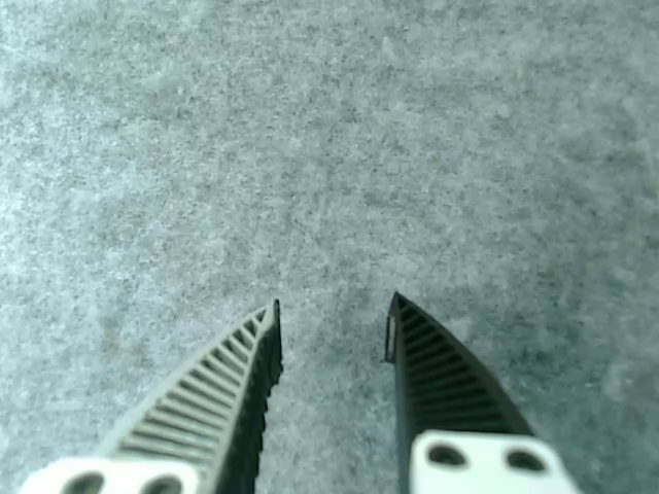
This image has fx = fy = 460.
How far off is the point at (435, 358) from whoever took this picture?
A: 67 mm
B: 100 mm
B
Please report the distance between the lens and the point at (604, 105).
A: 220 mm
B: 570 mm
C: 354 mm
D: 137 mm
D
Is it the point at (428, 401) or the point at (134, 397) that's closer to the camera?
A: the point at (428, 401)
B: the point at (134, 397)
A
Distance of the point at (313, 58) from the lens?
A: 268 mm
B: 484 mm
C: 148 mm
C
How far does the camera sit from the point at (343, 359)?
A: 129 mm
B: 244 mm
A
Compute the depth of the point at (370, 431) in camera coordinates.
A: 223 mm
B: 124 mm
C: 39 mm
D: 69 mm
B
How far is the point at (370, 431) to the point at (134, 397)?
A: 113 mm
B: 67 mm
B
